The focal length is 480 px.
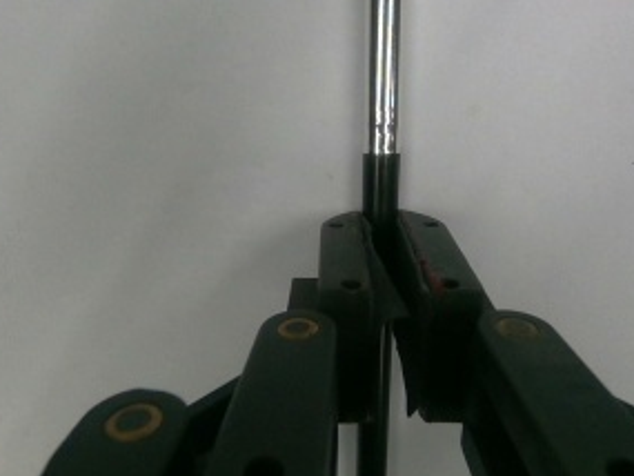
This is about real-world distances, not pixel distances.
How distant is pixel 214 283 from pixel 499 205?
0.066 m

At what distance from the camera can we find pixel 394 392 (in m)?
0.098

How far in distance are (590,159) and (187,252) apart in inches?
3.55

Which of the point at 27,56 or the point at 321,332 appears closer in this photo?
the point at 321,332

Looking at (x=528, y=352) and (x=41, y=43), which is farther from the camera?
(x=41, y=43)

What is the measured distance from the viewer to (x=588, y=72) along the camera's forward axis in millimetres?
96

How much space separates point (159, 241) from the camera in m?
0.108

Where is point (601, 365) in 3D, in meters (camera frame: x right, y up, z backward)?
(0.069, -0.031, -0.115)

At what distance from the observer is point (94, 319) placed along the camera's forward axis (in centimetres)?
11.3

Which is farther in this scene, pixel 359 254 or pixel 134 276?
pixel 134 276

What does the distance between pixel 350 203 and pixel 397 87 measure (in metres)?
0.028

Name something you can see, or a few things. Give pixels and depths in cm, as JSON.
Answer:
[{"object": "brush", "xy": [383, 72], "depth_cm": 9.6}]

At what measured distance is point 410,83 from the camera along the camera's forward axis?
0.097 meters

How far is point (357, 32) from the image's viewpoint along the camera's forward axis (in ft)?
0.310

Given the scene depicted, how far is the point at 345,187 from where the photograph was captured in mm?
92

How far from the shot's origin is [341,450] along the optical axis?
0.103 m

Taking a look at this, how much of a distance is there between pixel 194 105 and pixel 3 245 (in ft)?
0.178

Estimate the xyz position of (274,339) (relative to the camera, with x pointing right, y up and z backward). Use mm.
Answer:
(-6, -15, -72)
